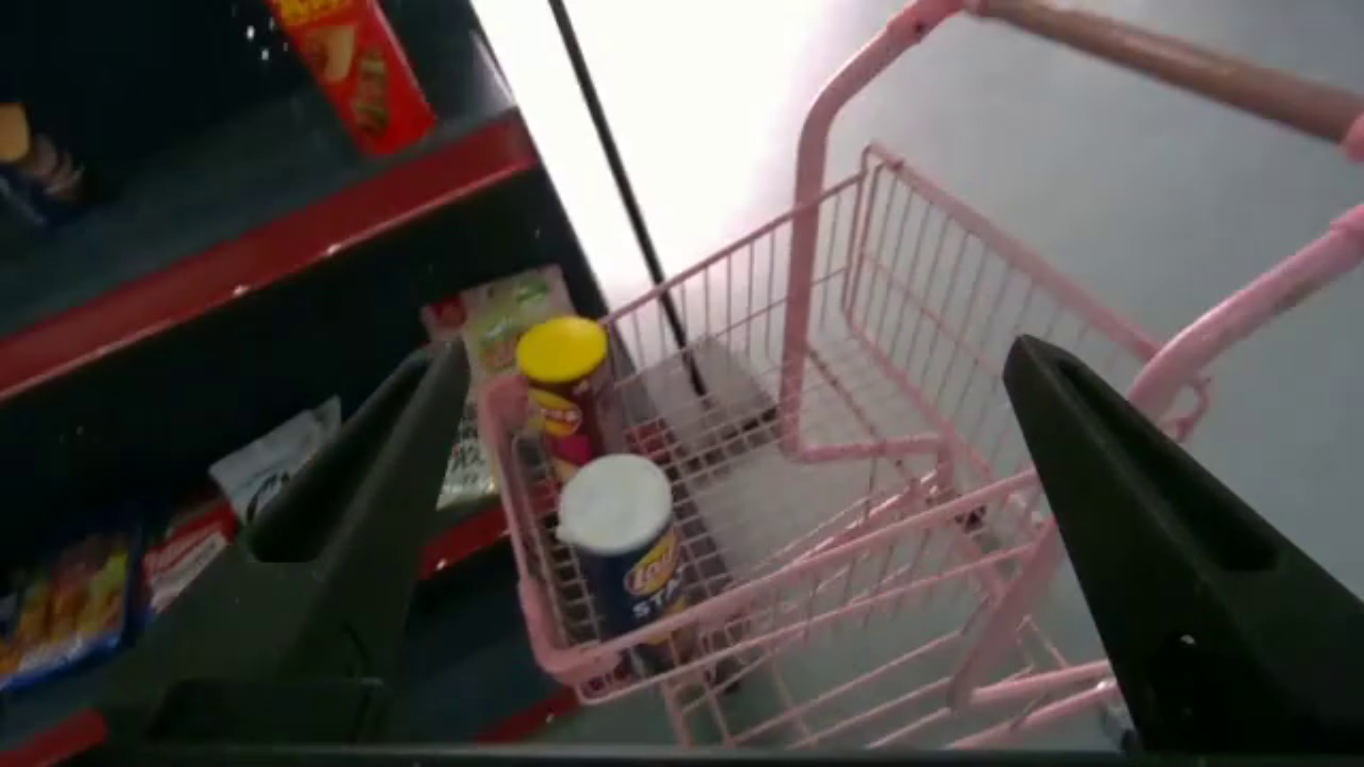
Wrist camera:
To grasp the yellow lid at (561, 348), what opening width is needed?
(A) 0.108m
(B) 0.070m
(B) 0.070m

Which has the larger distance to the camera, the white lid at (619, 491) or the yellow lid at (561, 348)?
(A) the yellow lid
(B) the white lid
(A) the yellow lid

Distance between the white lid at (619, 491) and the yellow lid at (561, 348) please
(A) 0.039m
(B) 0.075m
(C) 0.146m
(C) 0.146m

